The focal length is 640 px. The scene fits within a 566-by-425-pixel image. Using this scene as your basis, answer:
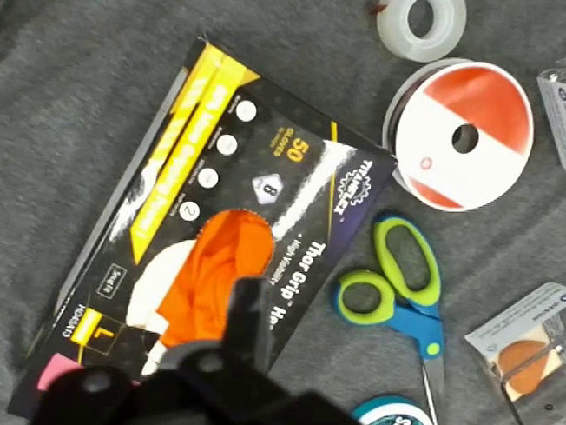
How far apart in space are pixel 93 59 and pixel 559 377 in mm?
418

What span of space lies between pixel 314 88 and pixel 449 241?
0.526 ft

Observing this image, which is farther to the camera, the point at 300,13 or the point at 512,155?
the point at 512,155

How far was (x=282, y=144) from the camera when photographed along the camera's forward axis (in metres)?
0.37

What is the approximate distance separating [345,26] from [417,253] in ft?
0.58

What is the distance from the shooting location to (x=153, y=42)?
396 millimetres

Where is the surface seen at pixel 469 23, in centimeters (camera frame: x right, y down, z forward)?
(12.9, -13.1, 43.9)

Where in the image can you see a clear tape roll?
[445,16]

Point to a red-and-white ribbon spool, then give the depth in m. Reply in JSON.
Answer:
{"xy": [464, 136], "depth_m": 0.442}

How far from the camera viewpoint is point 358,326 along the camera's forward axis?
1.596 feet

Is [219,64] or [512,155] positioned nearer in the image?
[219,64]

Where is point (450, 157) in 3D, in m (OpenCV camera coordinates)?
(0.116, -0.038, 0.436)

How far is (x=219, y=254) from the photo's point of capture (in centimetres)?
37.6

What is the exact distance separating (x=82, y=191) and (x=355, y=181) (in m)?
0.17

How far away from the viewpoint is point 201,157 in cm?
36.0

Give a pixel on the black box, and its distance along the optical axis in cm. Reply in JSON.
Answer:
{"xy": [300, 150], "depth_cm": 37.3}

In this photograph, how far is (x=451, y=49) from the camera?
44.2 cm

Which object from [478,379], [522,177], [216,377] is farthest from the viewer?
[478,379]

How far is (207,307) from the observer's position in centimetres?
38.1

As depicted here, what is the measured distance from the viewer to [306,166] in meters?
0.38
